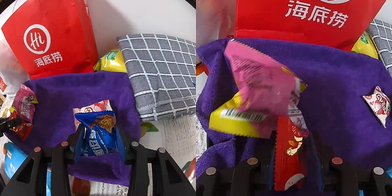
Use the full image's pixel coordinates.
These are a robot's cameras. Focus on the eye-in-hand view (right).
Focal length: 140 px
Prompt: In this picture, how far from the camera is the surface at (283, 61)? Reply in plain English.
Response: I'd estimate 204 mm.

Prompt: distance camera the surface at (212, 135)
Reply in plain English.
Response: Depth: 101 mm.

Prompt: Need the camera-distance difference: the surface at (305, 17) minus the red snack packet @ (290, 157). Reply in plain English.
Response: Roughly 81 mm.

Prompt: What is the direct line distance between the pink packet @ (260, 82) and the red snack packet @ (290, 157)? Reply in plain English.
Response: Roughly 61 mm.

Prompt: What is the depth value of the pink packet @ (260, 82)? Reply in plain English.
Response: It's 109 mm away.

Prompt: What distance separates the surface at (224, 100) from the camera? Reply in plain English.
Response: Its depth is about 133 mm.

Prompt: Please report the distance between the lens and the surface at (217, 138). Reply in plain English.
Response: Maybe 102 mm.

